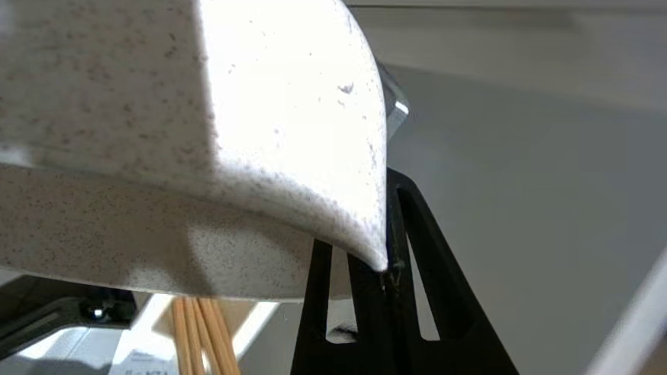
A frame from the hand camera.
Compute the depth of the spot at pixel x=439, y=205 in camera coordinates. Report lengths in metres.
0.316 metres
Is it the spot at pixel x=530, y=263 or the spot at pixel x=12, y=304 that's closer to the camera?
the spot at pixel x=530, y=263
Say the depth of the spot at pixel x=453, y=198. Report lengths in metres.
0.311 metres
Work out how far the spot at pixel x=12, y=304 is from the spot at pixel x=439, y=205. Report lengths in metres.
0.670 metres
